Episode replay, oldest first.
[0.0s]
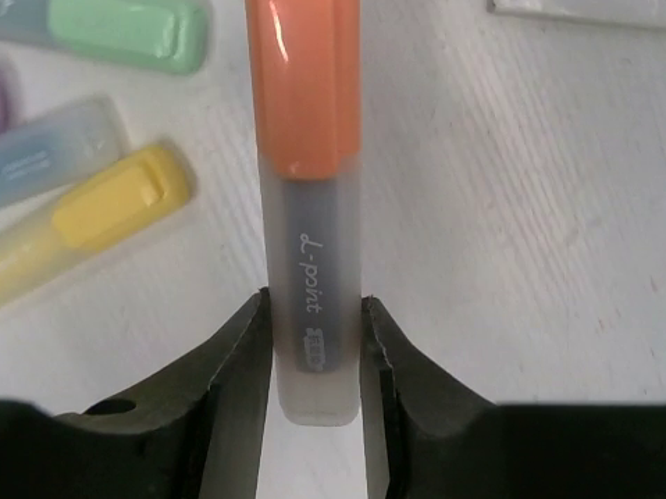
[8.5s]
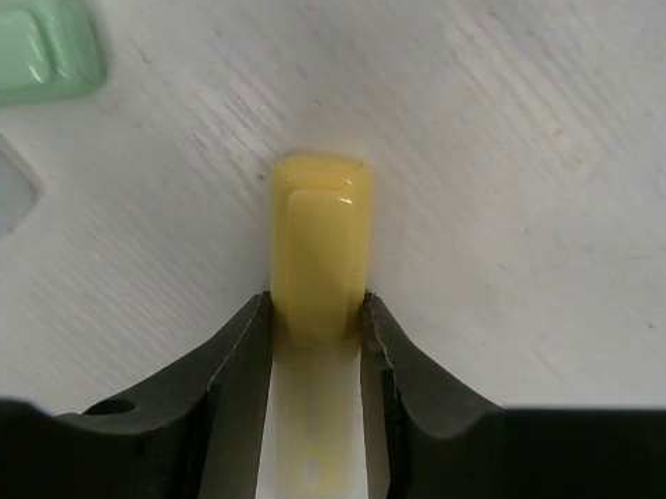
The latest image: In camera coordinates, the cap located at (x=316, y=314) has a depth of 13 cm.
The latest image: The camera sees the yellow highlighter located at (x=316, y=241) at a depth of 13 cm.
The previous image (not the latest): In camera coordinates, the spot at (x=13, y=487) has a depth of 4 cm.
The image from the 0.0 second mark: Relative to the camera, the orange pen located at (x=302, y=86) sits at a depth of 10 cm.
